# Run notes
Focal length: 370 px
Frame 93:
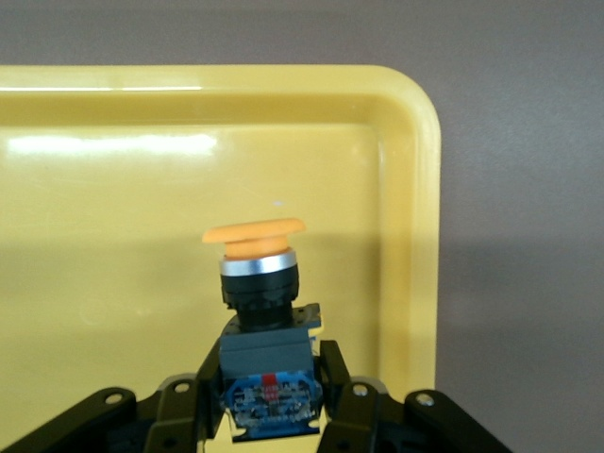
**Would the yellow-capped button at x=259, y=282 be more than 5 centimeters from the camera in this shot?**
Yes.

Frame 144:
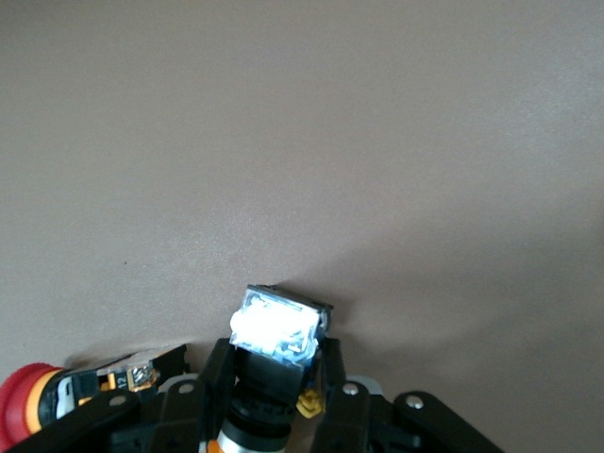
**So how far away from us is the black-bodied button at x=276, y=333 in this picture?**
14.4 centimeters.

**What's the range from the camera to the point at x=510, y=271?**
16.2 centimeters.

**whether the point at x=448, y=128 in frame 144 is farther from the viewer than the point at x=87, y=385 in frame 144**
Yes.

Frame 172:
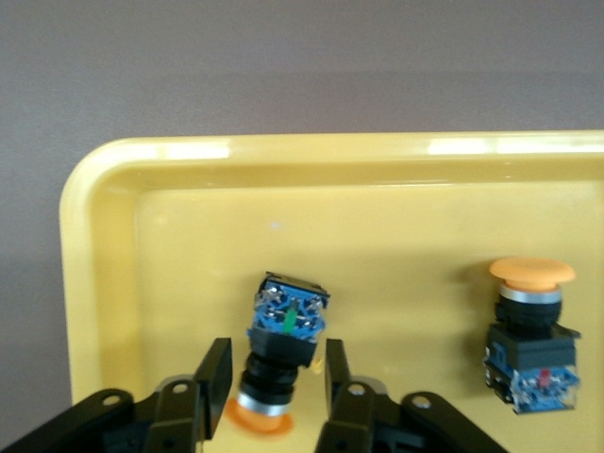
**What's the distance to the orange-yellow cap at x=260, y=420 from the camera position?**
18.0 centimeters.

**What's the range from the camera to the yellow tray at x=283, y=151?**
17.5 centimeters.

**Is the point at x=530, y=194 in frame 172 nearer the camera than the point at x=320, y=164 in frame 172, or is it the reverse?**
The point at x=320, y=164 in frame 172.

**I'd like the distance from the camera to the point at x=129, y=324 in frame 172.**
19.7 centimeters.

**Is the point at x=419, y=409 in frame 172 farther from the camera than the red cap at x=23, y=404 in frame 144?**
No.

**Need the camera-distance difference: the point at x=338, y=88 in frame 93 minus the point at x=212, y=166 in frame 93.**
-2.9 centimeters.

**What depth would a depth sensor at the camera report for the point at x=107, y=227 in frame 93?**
20.8 centimeters.

